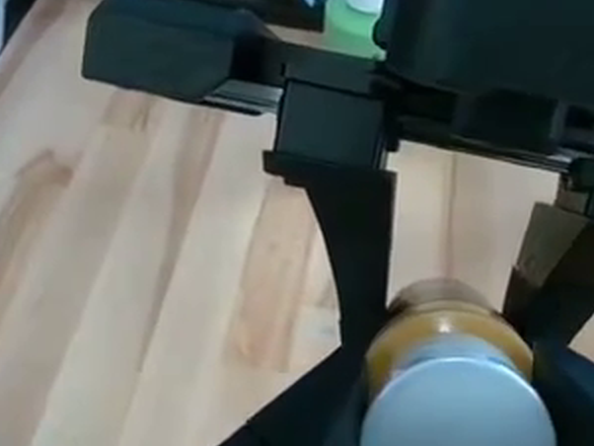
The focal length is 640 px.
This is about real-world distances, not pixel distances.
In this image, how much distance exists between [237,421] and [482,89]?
1.087ft

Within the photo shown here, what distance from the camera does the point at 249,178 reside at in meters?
0.50

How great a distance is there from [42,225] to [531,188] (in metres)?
0.36

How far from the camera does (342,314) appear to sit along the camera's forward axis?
0.512ft

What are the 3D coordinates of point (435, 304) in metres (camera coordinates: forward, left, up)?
(0.114, -0.025, -0.015)

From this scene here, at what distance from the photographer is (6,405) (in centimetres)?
39.2

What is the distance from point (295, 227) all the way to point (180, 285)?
89 mm

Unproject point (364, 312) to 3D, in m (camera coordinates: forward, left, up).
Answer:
(0.154, -0.016, -0.022)

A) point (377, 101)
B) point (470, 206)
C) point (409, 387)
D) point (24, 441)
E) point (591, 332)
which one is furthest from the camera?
point (470, 206)

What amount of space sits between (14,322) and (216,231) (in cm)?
13.6

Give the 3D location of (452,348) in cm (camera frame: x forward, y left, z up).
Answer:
(8.9, -2.2, -1.8)

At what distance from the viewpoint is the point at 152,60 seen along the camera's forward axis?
0.465 ft

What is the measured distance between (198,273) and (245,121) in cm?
14.4

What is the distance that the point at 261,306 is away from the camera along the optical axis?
0.43 m

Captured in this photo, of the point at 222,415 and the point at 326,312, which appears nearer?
the point at 222,415

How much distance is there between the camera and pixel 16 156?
1.651ft

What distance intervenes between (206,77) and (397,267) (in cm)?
32.7

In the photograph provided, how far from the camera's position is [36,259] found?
17.77 inches

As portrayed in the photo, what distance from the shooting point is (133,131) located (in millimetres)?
521

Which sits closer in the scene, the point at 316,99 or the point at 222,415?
the point at 316,99

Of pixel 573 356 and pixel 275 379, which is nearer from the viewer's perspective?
pixel 573 356

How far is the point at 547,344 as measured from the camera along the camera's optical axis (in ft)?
0.32

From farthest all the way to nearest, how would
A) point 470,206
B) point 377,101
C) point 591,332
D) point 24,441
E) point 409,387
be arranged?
point 470,206 > point 591,332 > point 24,441 > point 377,101 > point 409,387
